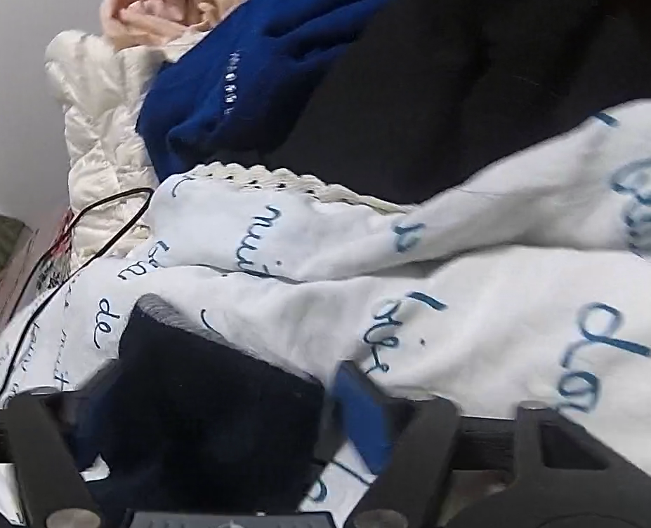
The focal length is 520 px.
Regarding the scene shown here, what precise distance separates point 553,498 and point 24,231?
6.757 ft

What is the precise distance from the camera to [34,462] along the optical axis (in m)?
0.064

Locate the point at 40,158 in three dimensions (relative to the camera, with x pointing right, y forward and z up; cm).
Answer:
(-98.0, 158.6, 37.0)

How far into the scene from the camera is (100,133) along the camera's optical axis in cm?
37.6

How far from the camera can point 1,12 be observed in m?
1.266

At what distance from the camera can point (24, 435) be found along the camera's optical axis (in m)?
0.070

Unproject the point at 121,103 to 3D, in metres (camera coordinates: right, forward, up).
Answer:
(-0.153, 0.363, 0.124)

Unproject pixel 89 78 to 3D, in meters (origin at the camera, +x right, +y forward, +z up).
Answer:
(-0.188, 0.373, 0.153)

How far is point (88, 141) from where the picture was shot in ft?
1.277

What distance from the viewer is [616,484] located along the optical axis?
0.207ft

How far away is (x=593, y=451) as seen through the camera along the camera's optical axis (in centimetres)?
8.1

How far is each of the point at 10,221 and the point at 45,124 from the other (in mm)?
453

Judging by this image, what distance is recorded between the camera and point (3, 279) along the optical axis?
4.669 ft

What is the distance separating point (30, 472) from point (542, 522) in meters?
0.070

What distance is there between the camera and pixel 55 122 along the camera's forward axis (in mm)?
1521
